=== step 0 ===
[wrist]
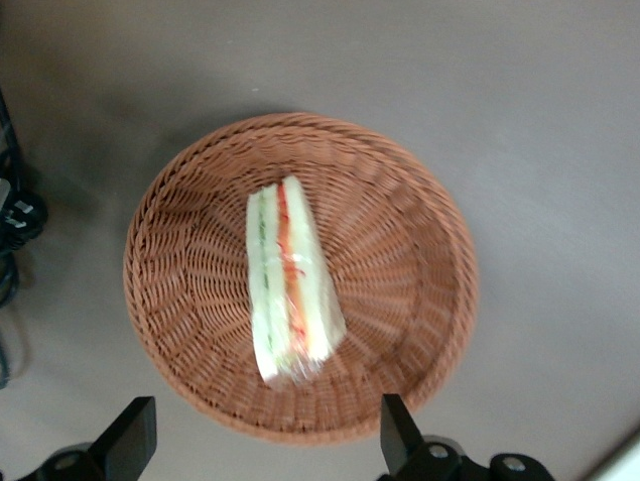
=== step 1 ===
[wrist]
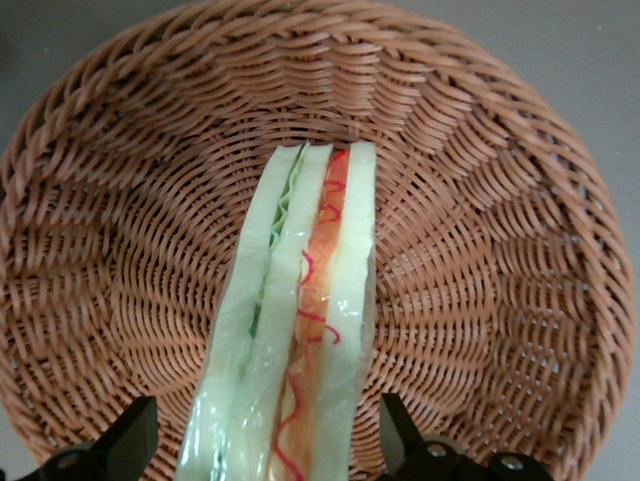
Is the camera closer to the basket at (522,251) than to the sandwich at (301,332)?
No.
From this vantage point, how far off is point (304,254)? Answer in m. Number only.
0.149
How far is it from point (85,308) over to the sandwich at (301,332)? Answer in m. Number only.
0.137
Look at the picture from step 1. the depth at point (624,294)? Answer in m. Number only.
0.165
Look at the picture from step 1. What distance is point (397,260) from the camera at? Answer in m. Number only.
0.211
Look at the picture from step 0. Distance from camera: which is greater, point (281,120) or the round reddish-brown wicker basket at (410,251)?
round reddish-brown wicker basket at (410,251)
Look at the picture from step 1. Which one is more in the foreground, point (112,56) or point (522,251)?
point (112,56)
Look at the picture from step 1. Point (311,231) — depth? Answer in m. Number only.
0.153
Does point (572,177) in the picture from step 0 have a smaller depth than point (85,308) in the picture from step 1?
No.
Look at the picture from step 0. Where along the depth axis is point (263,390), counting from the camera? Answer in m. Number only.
0.370
